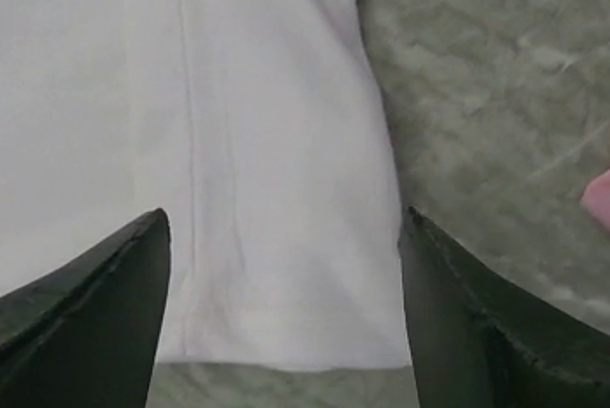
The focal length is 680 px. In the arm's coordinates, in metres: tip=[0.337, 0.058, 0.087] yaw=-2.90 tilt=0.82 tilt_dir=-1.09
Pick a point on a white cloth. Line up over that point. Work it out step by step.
White cloth: at (47, 4)
Spot straight below the gripper: (352, 181)
Gap right in the image ≈ -0.112 m
Gap up in the image ≈ 0.060 m
Image right, in the arm's axes = (cos(yaw), sin(yaw)) = (cos(-2.90), sin(-2.90)) = (-0.971, -0.239)
Image up, in the arm's axes = (-sin(yaw), cos(yaw)) = (0.239, -0.971)
Move = gap right × image right + gap up × image up = -0.112 × (-0.971, -0.239) + 0.060 × (0.239, -0.971) = (0.123, -0.031) m
New position = tip + move = (0.337, 0.058) + (0.123, -0.031) = (0.460, 0.027) m
Length of the move = √(0.123² + (-0.031)²) = 0.127 m
Already lined up (within 0.02 m)? 0.127 ≥ 0.02, so no
